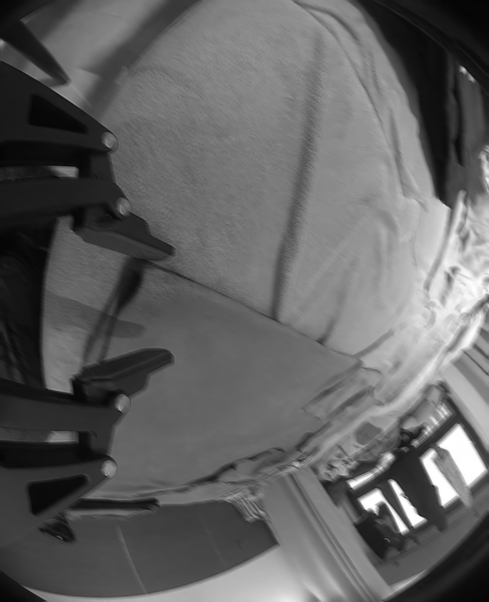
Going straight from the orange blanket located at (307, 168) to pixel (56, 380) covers 23.0 centimeters.
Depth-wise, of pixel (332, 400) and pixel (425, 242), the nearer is pixel (425, 242).
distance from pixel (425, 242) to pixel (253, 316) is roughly 29.2 centimeters
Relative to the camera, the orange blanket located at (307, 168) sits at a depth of 11.2 centimeters.
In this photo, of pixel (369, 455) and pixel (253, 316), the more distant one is pixel (369, 455).
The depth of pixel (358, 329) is 28.2 centimeters.
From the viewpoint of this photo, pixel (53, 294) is 10.3 centimeters away.
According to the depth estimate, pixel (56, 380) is 13.6 centimeters from the camera.
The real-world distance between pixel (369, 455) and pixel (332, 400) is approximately 152.7 centimeters.
